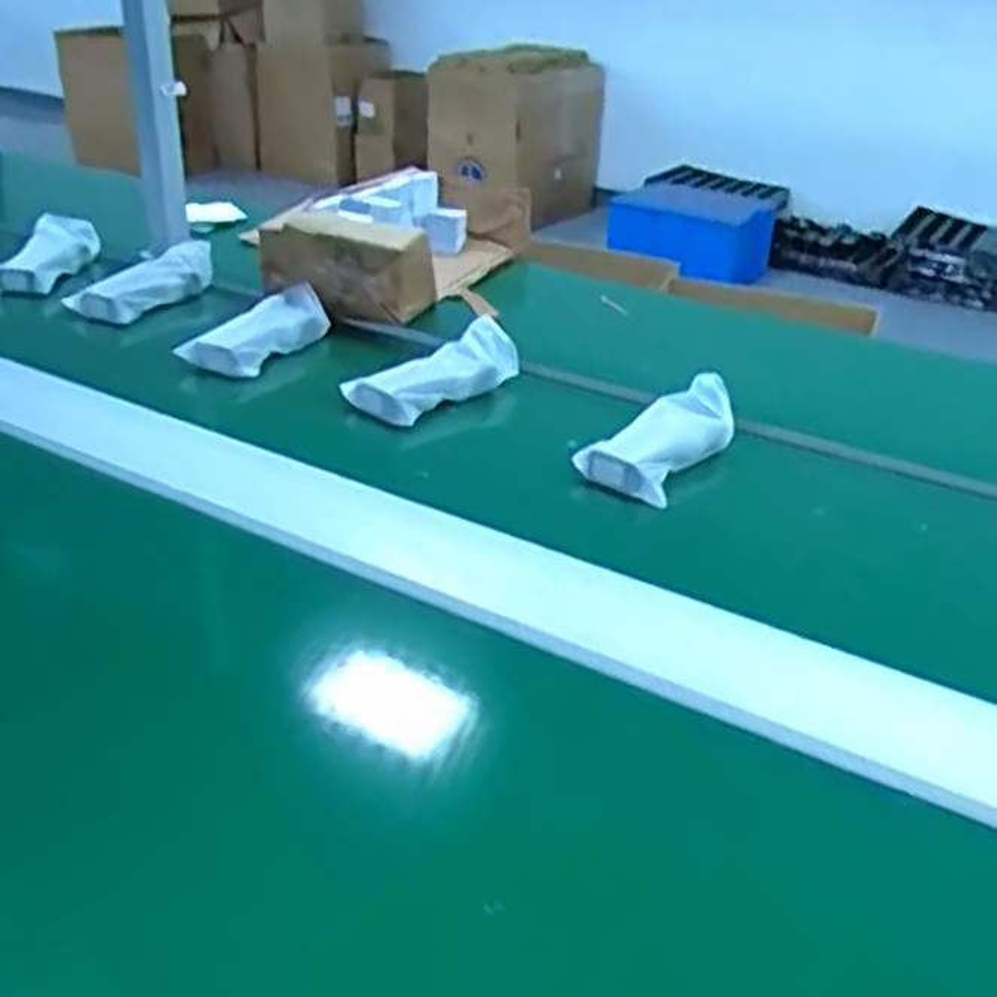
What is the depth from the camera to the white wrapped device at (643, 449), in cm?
101.1
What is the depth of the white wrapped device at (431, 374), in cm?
111.8
